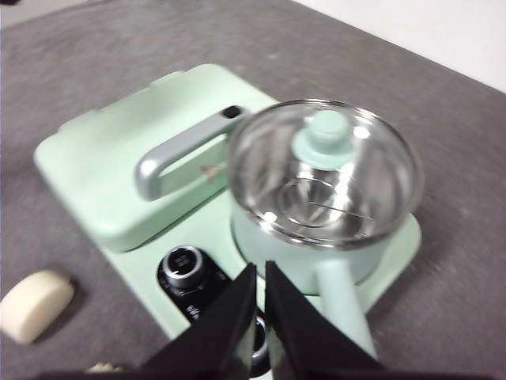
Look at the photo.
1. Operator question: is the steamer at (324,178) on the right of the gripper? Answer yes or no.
Yes
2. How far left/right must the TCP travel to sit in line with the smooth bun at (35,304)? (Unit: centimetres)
20.2 cm to the left
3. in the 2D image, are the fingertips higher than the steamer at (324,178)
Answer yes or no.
No
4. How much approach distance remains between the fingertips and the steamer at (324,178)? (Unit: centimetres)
Approximately 18.3 cm
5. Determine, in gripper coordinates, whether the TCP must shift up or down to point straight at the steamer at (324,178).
Down
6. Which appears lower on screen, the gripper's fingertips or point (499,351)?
Point (499,351)
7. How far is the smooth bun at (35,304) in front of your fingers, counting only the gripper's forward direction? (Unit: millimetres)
Approximately 160 mm
